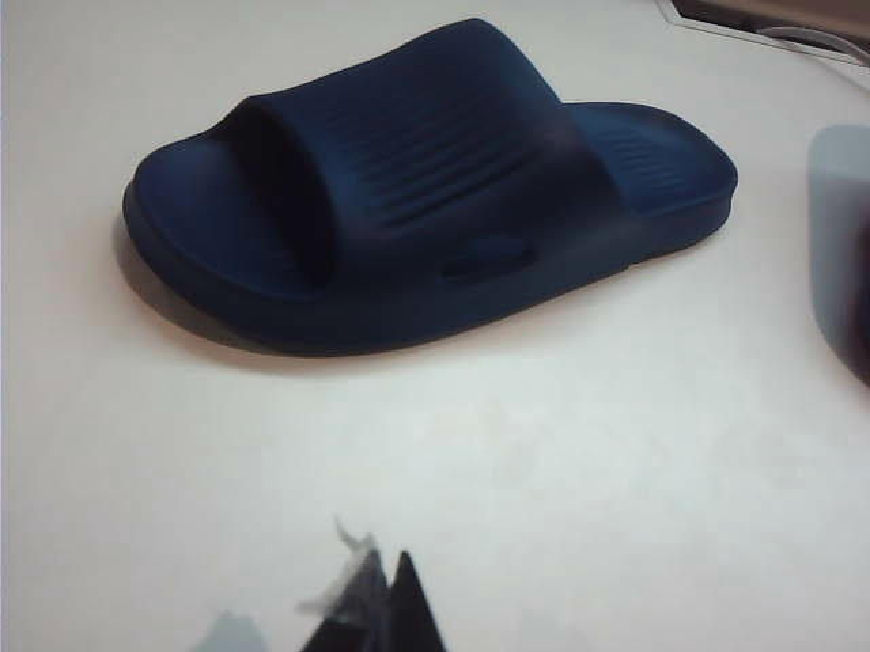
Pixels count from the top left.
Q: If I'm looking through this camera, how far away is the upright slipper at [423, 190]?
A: It's roughly 20.2 centimetres from the lens.
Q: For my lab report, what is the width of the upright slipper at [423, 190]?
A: Somewhere near 10.7 centimetres.
